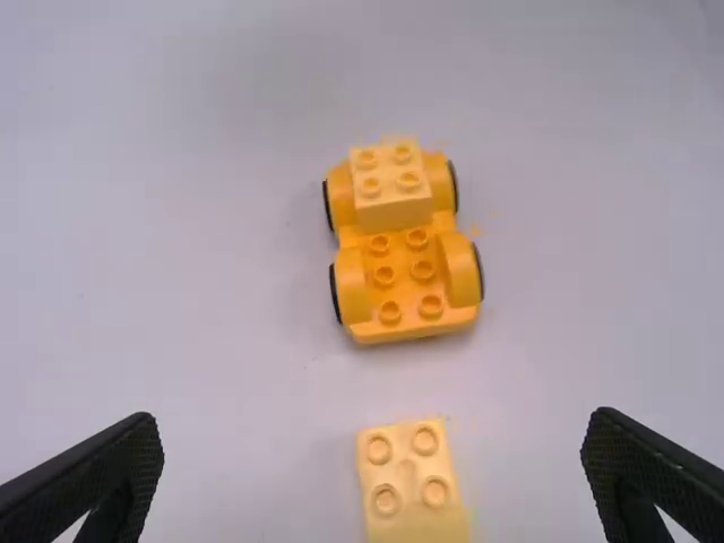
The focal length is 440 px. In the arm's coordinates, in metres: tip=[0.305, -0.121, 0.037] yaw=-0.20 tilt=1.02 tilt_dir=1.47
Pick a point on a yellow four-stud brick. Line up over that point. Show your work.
Yellow four-stud brick: pixel (412, 519)
Where the gripper would land: (405, 475)
Offset right in the picture ≈ 0.002 m
Offset up in the picture ≈ -0.013 m
Picture right, in the arm's axes = (cos(yaw), sin(yaw)) = (cos(-0.20), sin(-0.20)) = (0.980, -0.199)
Picture up, in the arm's axes = (-sin(yaw), cos(yaw)) = (0.199, 0.980)
Move = offset right × picture right + offset up × picture up = 0.002 × (0.980, -0.199) + (-0.013) × (0.199, 0.980) = (-0.001, -0.013) m
New position = tip + move = (0.305, -0.121) + (-0.001, -0.013) = (0.304, -0.134) m
Length of the move = √((-0.001)² + (-0.013)²) = 0.013 m
Lined up before moving (within 0.02 m)? 0.013 < 0.02, so yes
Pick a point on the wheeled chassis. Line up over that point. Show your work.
Wheeled chassis: pixel (404, 259)
Where the gripper would land: (405, 475)
Offset right in the picture ≈ 0.004 m
Offset up in the picture ≈ 0.081 m
Picture right, in the arm's axes = (cos(yaw), sin(yaw)) = (cos(-0.20), sin(-0.20)) = (0.980, -0.199)
Picture up, in the arm's axes = (-sin(yaw), cos(yaw)) = (0.199, 0.980)
Move = offset right × picture right + offset up × picture up = 0.004 × (0.980, -0.199) + 0.081 × (0.199, 0.980) = (0.020, 0.079) m
New position = tip + move = (0.305, -0.121) + (0.020, 0.079) = (0.325, -0.042) m
Length of the move = √(0.020² + 0.079²) = 0.081 m
Lined up before moving (within 0.02 m)? 0.081 ≥ 0.02, so no
